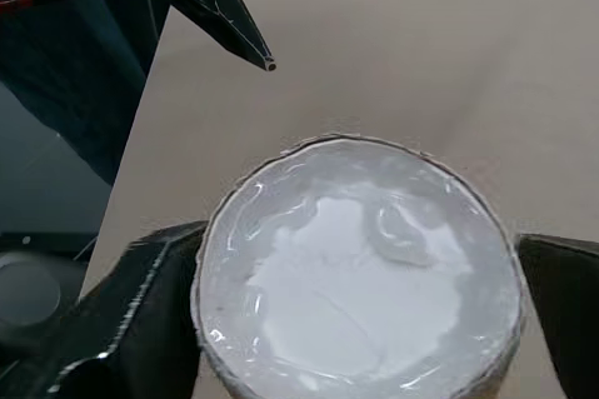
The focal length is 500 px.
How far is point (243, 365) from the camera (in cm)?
7.9
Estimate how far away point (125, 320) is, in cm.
6.2
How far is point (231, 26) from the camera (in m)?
0.14
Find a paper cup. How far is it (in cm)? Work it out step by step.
Pixel: (360, 292)
Edges: (200, 249), (521, 321)
Apparent span = √((521 - 200)² + (321 - 249)²) = 329 px
Real span ≈ 5.7 cm
Distance = focal length · real span / apparent span = 500 · 5.7 / 329 = 8.7 cm
